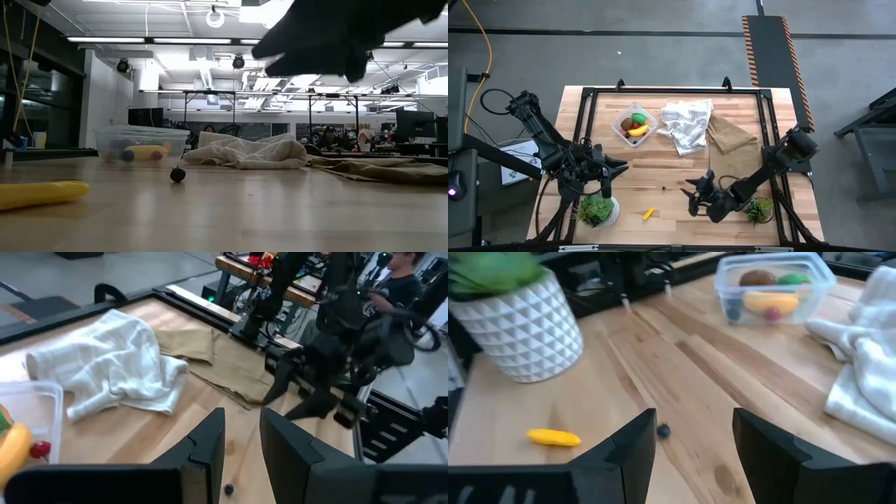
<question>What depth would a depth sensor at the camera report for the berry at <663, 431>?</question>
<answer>The berry at <663, 431> appears at a camera distance of 23.0cm.</answer>
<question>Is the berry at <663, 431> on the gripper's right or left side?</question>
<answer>To bring the tool in line with the berry at <663, 431>, nudge it left.</answer>
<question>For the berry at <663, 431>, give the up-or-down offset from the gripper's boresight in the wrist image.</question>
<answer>The gripper's vertical error to the berry at <663, 431>, expressed in its own frame, is 7.6cm down.</answer>
